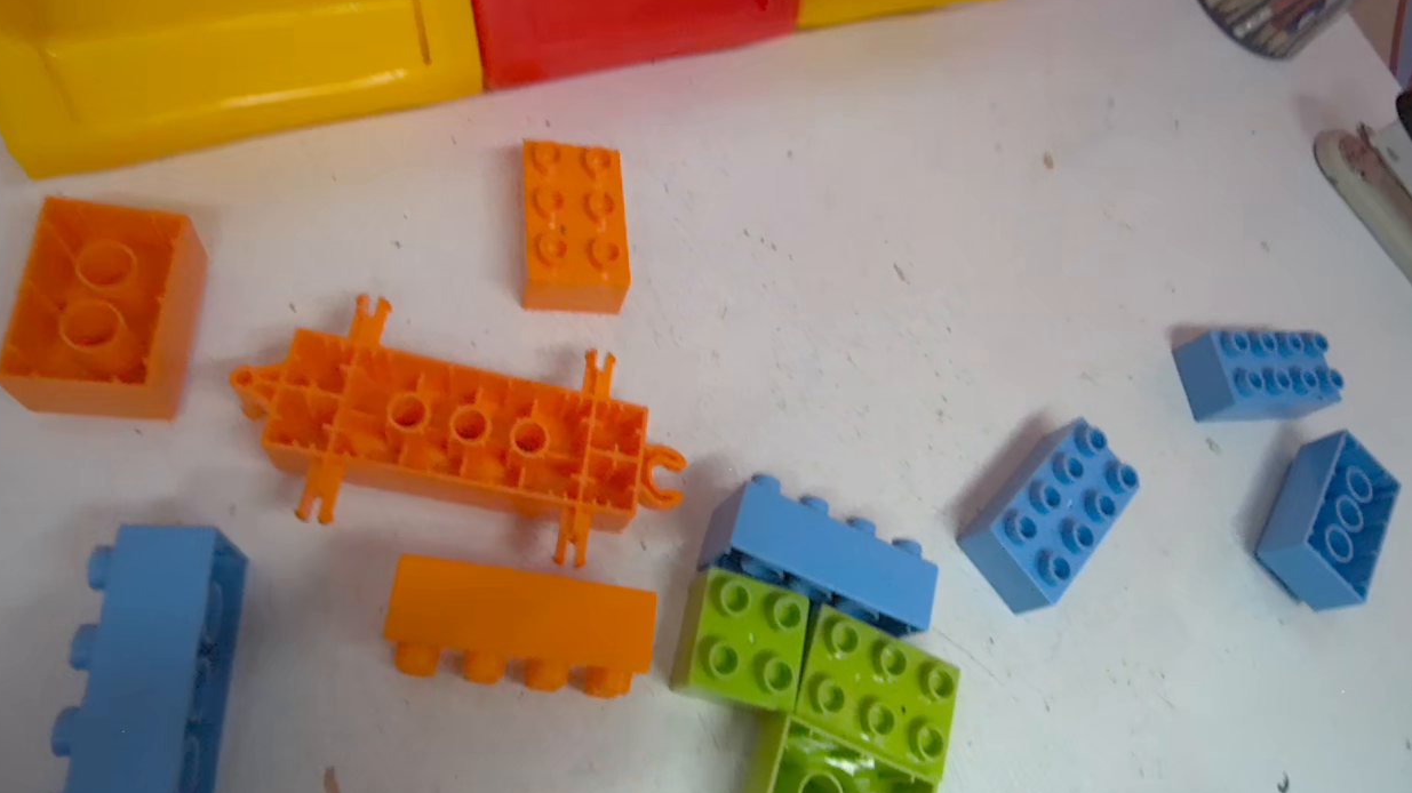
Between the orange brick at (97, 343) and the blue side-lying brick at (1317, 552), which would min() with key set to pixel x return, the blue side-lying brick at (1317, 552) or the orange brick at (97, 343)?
The orange brick
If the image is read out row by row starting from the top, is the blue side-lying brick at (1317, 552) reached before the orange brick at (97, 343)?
No
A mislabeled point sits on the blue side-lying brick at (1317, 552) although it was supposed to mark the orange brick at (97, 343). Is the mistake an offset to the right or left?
Right
